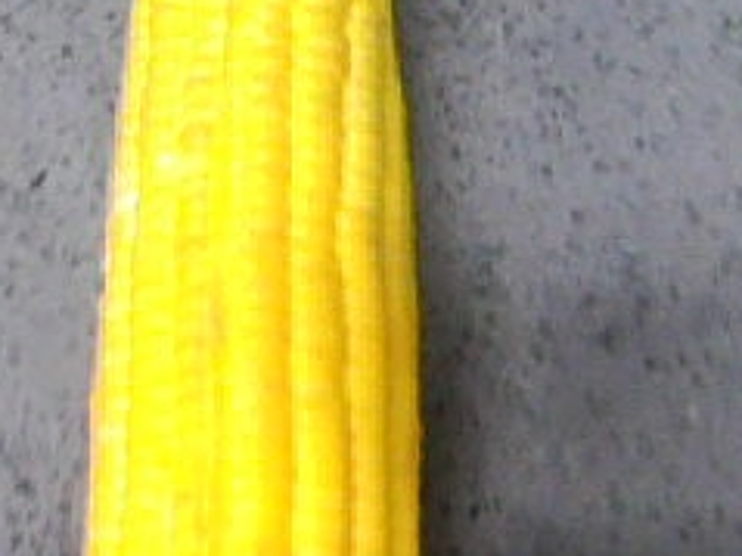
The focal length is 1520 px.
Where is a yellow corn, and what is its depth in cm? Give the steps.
Location: (256, 383)
Endpoints: (107, 251), (414, 251)
Apparent span = 414 - 107 = 307 px
Real span ~ 4.8 cm
Distance = focal length * real span / apparent span = 1520 * 4.8 / 307 = 23.8 cm
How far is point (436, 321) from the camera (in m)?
0.271
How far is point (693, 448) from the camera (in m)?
0.262
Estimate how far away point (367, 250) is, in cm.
23.2
